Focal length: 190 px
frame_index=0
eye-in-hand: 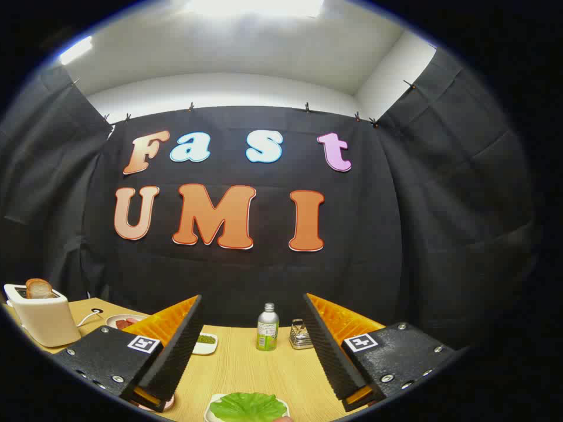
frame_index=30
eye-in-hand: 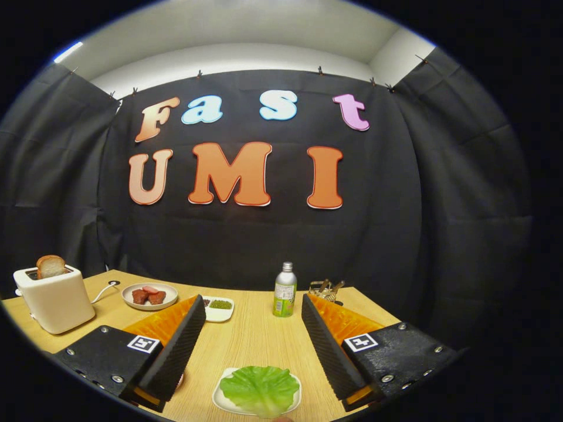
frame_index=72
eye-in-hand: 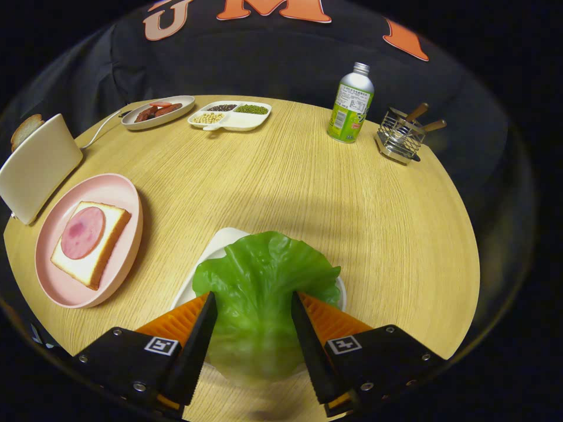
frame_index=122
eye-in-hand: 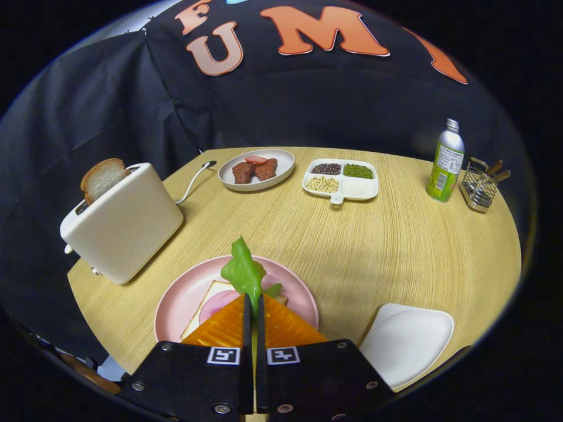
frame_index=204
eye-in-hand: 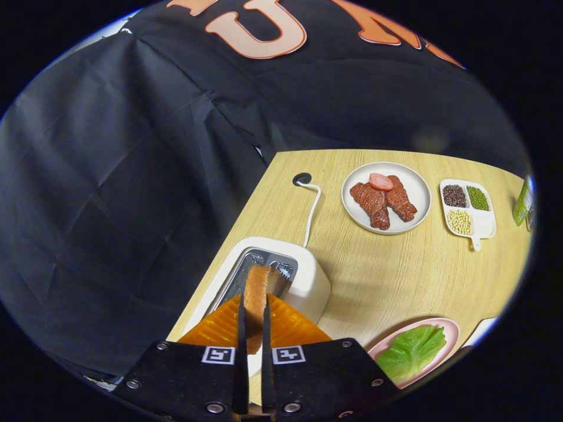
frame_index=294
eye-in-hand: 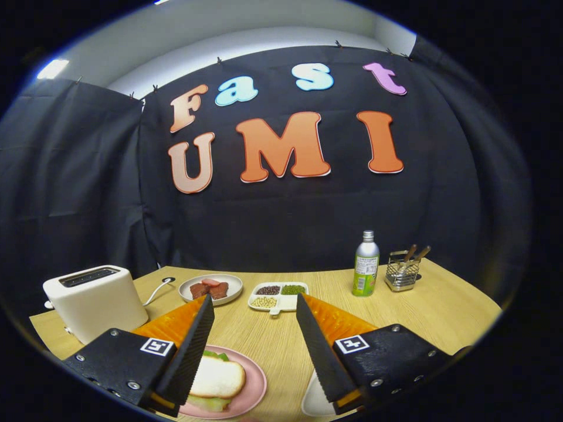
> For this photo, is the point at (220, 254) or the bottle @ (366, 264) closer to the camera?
the bottle @ (366, 264)
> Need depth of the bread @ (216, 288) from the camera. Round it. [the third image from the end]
0.22 m
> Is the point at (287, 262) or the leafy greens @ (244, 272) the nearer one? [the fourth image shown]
the leafy greens @ (244, 272)
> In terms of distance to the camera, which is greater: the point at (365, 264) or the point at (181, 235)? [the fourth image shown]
the point at (181, 235)
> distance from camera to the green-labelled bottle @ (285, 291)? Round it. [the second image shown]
0.46 m
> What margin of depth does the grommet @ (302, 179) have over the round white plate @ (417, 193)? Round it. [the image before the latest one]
0.19 m
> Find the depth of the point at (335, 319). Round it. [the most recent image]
0.10 m
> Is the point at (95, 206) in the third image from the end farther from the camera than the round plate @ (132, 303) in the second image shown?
no
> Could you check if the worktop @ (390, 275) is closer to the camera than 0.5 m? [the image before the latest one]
yes
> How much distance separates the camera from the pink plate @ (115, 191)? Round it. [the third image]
0.19 m
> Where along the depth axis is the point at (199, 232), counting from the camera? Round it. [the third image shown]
0.20 m
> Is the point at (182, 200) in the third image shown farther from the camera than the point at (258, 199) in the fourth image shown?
no
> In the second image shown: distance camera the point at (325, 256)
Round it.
0.79 m
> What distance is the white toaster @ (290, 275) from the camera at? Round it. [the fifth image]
0.19 m
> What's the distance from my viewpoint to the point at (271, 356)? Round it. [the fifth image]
0.06 m
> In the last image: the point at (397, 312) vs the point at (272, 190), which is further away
the point at (272, 190)
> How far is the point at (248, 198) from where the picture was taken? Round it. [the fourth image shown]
0.42 m
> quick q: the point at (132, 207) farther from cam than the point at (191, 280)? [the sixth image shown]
yes
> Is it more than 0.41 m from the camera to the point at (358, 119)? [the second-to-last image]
yes
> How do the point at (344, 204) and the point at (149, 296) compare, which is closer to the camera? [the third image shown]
the point at (149, 296)
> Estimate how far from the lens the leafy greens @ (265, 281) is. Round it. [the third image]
0.14 m
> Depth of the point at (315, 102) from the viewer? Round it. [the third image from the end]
0.56 m
